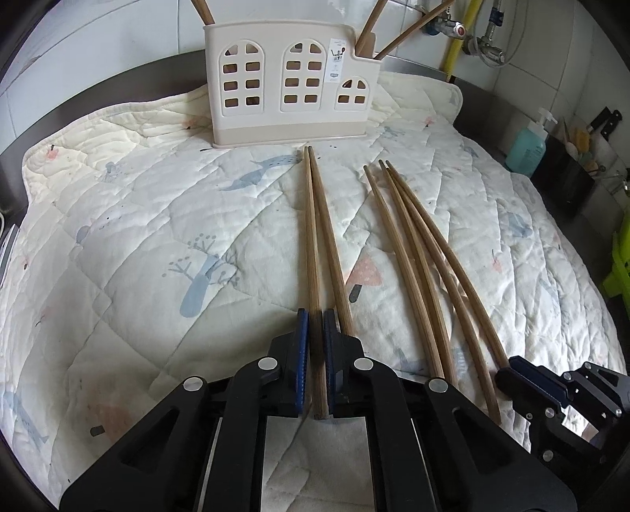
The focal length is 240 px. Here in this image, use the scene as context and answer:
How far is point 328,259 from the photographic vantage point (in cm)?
15.4

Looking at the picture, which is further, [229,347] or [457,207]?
[457,207]

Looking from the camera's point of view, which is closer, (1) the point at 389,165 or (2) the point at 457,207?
(2) the point at 457,207

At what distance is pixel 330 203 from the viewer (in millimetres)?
191

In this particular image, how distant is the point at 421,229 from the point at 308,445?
0.544 feet

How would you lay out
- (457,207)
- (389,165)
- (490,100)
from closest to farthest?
(457,207)
(389,165)
(490,100)

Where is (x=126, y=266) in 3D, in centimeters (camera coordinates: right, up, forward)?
(-13.4, -0.8, 13.2)

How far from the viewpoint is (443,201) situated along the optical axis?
214 mm

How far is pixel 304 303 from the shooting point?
0.13 m

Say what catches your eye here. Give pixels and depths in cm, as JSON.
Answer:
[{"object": "quilted mat", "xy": [138, 236], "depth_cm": 14.9}, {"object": "cream utensil holder", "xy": [291, 82], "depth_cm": 20.0}]

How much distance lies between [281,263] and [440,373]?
0.12 metres

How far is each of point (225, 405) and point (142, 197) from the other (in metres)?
0.20

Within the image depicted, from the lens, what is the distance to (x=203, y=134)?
255 millimetres

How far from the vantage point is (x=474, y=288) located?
15.1cm

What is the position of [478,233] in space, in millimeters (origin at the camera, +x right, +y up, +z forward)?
(151, 20, 191)

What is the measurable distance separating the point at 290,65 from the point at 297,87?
0.088 feet

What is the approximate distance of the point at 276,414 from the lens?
66 mm

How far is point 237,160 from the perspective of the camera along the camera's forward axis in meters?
0.22
